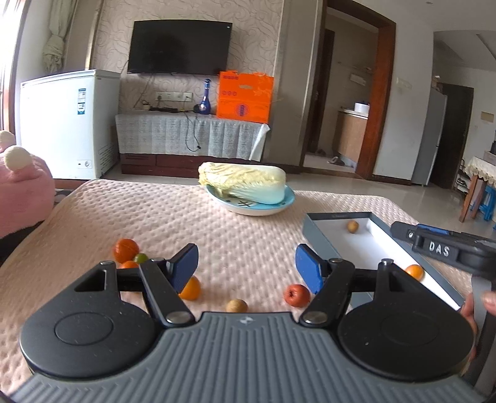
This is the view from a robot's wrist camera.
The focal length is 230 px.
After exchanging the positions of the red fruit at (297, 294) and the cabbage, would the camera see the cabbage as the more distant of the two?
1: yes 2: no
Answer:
2
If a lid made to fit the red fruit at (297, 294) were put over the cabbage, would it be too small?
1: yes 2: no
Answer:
1
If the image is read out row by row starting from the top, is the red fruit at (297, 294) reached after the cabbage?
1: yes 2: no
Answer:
1
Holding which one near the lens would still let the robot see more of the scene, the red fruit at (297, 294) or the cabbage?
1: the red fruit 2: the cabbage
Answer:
1
